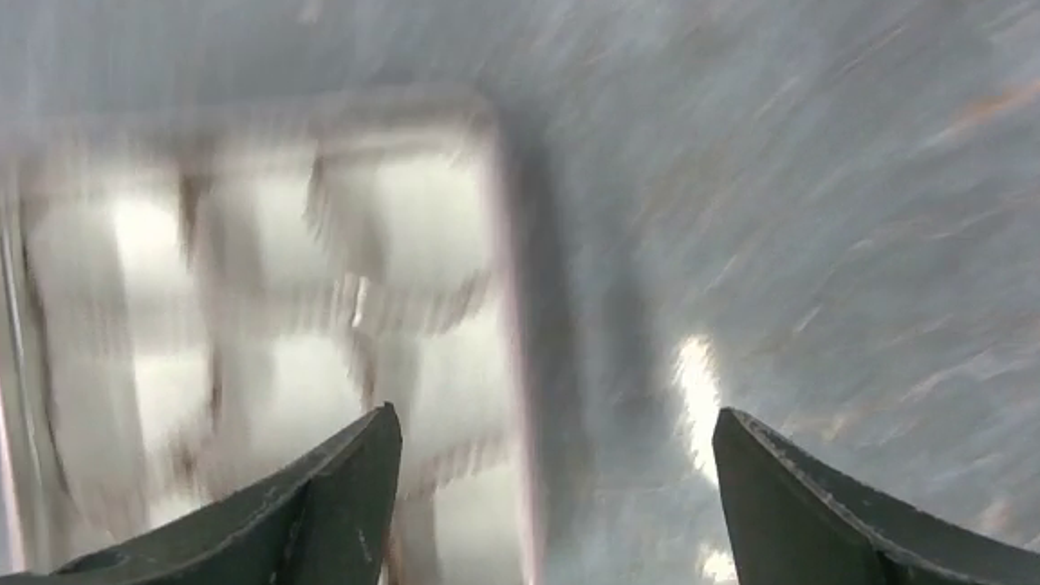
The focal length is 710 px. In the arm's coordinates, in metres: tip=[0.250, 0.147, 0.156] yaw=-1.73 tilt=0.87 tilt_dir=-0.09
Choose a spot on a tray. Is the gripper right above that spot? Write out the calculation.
Tray: pixel (230, 280)
Where the gripper would land: (588, 378)
Offset right in the picture ≈ -0.151 m
Offset up in the picture ≈ 0.043 m
Picture right, in the arm's axes = (cos(yaw), sin(yaw)) = (cos(-1.73), sin(-1.73)) = (-0.159, -0.987)
Picture up, in the arm's axes = (-sin(yaw), cos(yaw)) = (0.987, -0.159)
Move = offset right × picture right + offset up × picture up = -0.151 × (-0.159, -0.987) + 0.043 × (0.987, -0.159) = (0.066, 0.142) m
Target = tip + move = (0.250, 0.147) + (0.066, 0.142) = (0.316, 0.289) m
Distance to move = √(0.066² + 0.142²) = 0.157 m
Lined up (within 0.02 m)? 0.157 ≥ 0.02, so no
